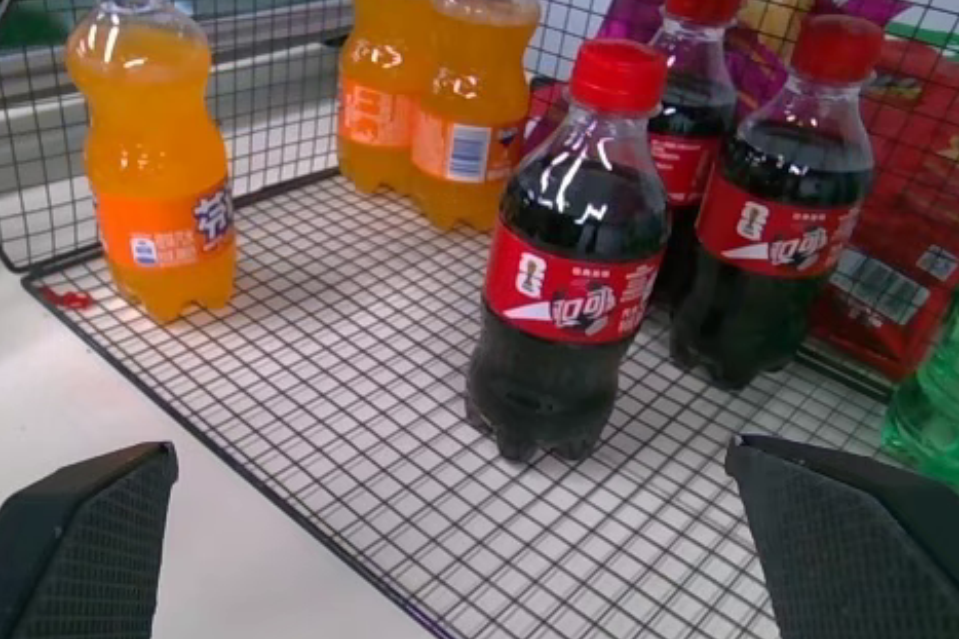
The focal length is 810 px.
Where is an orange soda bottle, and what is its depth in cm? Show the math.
Pixel: (138, 58)
Opposite edges: (90, 133), (207, 111)
Size in pixels = sqrt((207 - 90)^2 + (133 - 111)^2) = 119 px
Physical size: about 5.0 cm
Depth = focal length * physical size / size in pixels = 810 * 5.0 / 119 = 34.0 cm
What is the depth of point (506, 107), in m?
0.43
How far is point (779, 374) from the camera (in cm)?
39.9
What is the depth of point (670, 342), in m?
0.41
